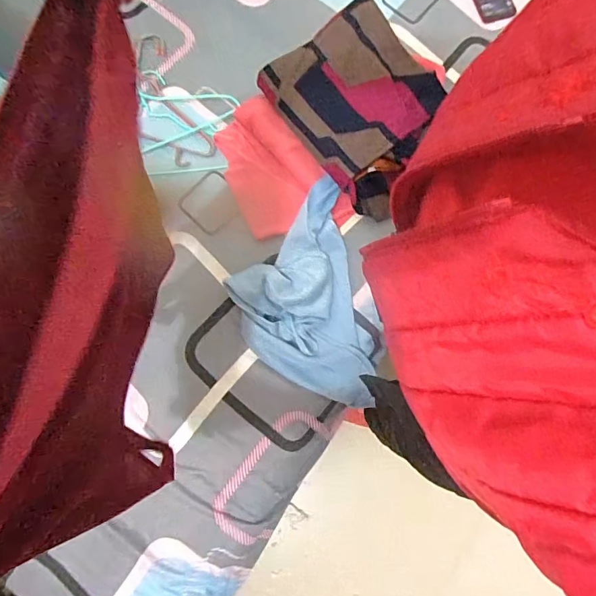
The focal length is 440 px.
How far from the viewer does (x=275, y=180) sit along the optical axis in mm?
813

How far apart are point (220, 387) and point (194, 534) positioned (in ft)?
0.752

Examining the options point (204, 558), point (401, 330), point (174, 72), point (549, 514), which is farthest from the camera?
point (174, 72)

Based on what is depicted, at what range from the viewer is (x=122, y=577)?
0.676 metres

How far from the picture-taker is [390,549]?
3.934 feet

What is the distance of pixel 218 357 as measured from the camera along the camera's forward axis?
76.4cm

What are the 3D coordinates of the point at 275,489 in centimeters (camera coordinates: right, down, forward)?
(-3.7, 32.2, 74.1)

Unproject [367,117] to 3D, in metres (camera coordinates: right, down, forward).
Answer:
(0.126, -0.327, 0.802)

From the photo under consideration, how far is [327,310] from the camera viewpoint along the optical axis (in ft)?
2.529

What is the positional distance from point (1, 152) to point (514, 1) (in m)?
1.051

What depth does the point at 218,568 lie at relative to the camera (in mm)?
704

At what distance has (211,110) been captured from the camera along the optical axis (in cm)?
87.1

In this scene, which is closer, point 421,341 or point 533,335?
point 533,335

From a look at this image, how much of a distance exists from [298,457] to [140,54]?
83.7 cm

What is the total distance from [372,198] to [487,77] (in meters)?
0.580

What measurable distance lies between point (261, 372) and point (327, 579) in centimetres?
74.4

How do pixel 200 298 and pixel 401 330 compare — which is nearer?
pixel 401 330

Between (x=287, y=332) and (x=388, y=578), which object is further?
(x=388, y=578)

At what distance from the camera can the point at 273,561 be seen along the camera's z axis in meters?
1.167

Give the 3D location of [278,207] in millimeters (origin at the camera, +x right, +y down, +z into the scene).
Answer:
(-35, -165, 805)

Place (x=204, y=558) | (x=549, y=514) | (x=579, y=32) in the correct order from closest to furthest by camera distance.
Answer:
(x=549, y=514) < (x=579, y=32) < (x=204, y=558)

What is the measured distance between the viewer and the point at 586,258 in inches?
5.28

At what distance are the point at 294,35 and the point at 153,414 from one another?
83.8cm
